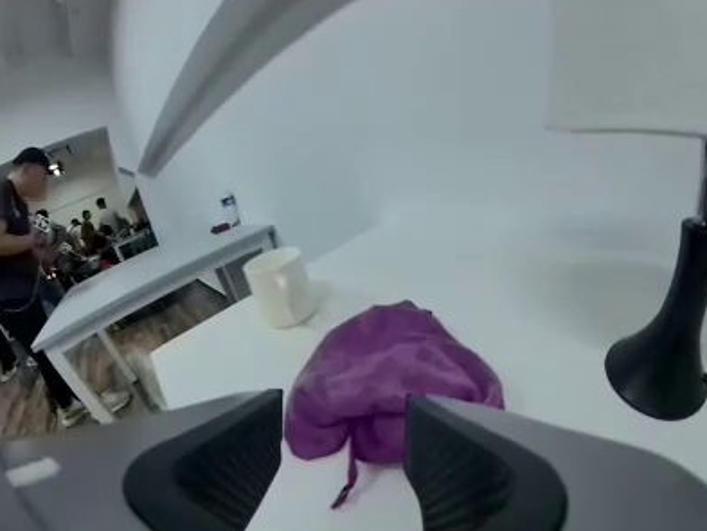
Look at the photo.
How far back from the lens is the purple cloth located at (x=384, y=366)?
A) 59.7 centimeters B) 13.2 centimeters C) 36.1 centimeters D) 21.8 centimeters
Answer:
D
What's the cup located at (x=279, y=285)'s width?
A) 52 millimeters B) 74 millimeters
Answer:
B
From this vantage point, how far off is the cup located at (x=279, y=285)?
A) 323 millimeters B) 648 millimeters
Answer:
A
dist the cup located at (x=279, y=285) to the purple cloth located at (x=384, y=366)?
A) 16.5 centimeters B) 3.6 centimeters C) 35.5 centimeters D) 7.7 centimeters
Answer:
A
